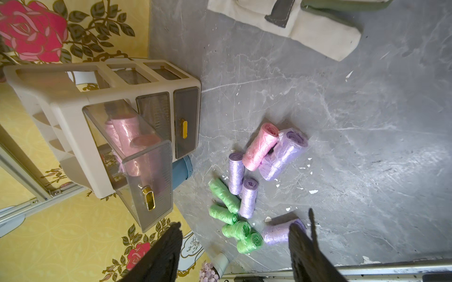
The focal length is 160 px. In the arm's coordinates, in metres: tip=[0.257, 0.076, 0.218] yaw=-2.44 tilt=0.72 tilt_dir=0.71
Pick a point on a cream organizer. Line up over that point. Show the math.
Cream organizer: pixel (115, 113)
Going straight down, the gripper lands at: (327, 127)
Offset right in the picture ≈ -0.270 m
Offset up in the picture ≈ 0.008 m
Picture right, in the arm's axes = (cos(yaw), sin(yaw)) = (cos(-2.44), sin(-2.44)) = (-0.764, -0.645)
Picture up, in the arm's axes = (-sin(yaw), cos(yaw)) = (0.645, -0.764)
Move = offset right · picture right + offset up · picture up = -0.270 · (-0.764, -0.645) + 0.008 · (0.645, -0.764) = (0.211, 0.168) m
Goal = tip + move = (0.257, 0.076) + (0.211, 0.168) = (0.468, 0.244) m
Distance to move = √(0.211² + 0.168²) = 0.270 m
Lined up to begin with (within 0.02 m)? 0.270 ≥ 0.02, so no
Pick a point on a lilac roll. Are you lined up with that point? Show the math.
Lilac roll: pixel (291, 146)
Going straight down, the gripper lands at: (327, 127)
Offset right in the picture ≈ -0.035 m
Offset up in the picture ≈ -0.029 m
Picture right, in the arm's axes = (cos(yaw), sin(yaw)) = (cos(-2.44), sin(-2.44)) = (-0.764, -0.645)
Picture up, in the arm's axes = (-sin(yaw), cos(yaw)) = (0.645, -0.764)
Move = offset right · picture right + offset up · picture up = -0.035 · (-0.764, -0.645) + (-0.029) · (0.645, -0.764) = (0.008, 0.045) m
Goal = tip + move = (0.257, 0.076) + (0.008, 0.045) = (0.265, 0.121) m
Distance to move = √(0.008² + 0.045²) = 0.046 m
Lined up (within 0.02 m)? 0.046 ≥ 0.02, so no
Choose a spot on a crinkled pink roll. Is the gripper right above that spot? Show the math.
Crinkled pink roll: pixel (266, 139)
Going straight down, the gripper lands at: (327, 127)
Offset right in the picture ≈ -0.080 m
Offset up in the picture ≈ -0.033 m
Picture right, in the arm's axes = (cos(yaw), sin(yaw)) = (cos(-2.44), sin(-2.44)) = (-0.764, -0.645)
Picture up, in the arm's axes = (-sin(yaw), cos(yaw)) = (0.645, -0.764)
Move = offset right · picture right + offset up · picture up = -0.080 · (-0.764, -0.645) + (-0.033) · (0.645, -0.764) = (0.040, 0.077) m
Goal = tip + move = (0.257, 0.076) + (0.040, 0.077) = (0.297, 0.153) m
Distance to move = √(0.040² + 0.077²) = 0.087 m
Lined up (within 0.02 m)? 0.087 ≥ 0.02, so no
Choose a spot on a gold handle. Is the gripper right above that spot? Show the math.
Gold handle: pixel (148, 193)
Going straight down, the gripper lands at: (327, 127)
Offset right in the picture ≈ -0.176 m
Offset up in the picture ≈ -0.089 m
Picture right, in the arm's axes = (cos(yaw), sin(yaw)) = (cos(-2.44), sin(-2.44)) = (-0.764, -0.645)
Picture up, in the arm's axes = (-sin(yaw), cos(yaw)) = (0.645, -0.764)
Move = offset right · picture right + offset up · picture up = -0.176 · (-0.764, -0.645) + (-0.089) · (0.645, -0.764) = (0.077, 0.182) m
Goal = tip + move = (0.257, 0.076) + (0.077, 0.182) = (0.334, 0.258) m
Distance to move = √(0.077² + 0.182²) = 0.198 m
Lined up (within 0.02 m)? 0.198 ≥ 0.02, so no
